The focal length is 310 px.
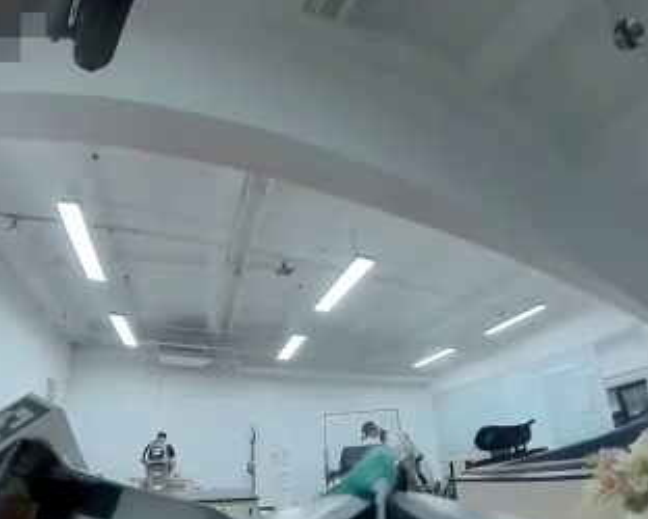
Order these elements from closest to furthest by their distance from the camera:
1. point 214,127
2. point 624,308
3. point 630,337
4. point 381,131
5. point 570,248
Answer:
point 214,127, point 381,131, point 570,248, point 624,308, point 630,337

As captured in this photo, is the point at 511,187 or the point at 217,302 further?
the point at 217,302

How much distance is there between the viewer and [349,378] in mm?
5319

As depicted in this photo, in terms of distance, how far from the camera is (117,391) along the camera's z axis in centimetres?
430.4

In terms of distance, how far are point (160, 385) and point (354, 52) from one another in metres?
4.978

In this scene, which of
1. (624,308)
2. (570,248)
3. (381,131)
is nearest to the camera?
(381,131)

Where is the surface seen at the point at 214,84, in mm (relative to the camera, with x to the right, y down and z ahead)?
(-434, -695, 1214)

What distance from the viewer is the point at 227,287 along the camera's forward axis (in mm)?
3997

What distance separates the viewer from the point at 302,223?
3.283 m

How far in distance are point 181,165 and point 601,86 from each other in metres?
3.434

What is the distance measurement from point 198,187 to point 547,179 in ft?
9.442

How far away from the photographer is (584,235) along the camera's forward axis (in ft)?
6.437

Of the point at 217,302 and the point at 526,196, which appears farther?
the point at 217,302

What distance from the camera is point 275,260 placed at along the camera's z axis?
143.93 inches

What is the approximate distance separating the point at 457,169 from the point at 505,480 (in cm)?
143.6

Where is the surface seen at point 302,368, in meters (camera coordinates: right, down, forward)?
(-0.417, 1.856, 5.229)

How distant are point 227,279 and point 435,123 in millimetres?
2945

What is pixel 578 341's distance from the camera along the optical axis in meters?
3.614

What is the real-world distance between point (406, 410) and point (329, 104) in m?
4.853

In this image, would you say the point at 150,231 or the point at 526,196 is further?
the point at 150,231

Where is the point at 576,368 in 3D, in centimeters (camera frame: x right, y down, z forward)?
(369.2, 144.1, 348.7)

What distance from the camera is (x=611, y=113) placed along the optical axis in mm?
2023

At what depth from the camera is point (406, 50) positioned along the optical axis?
200.4cm
